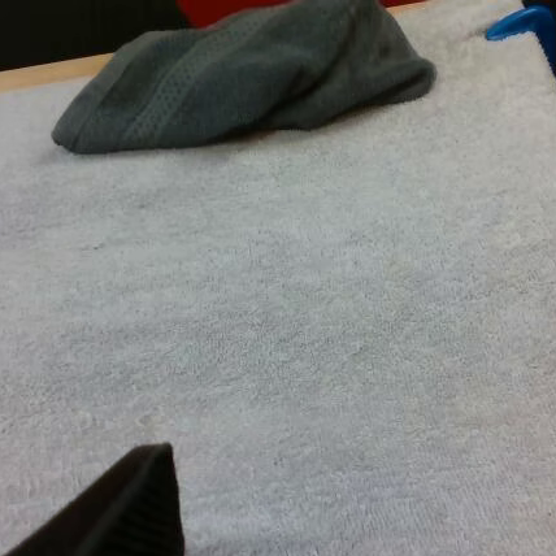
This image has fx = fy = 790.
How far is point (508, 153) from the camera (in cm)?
52.2
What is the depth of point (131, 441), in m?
0.406
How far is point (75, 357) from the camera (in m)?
0.453
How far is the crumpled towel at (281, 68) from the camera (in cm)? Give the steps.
Actual size ~ 26.4 cm
Edge pixels: (62, 113), (410, 43)
Size in pixels = sqrt((410 - 62)**2 + (113 - 43)**2) = 355 px
Depth = focal length * actual size / size in pixels = 790 * 26.4 / 355 = 58.7 cm
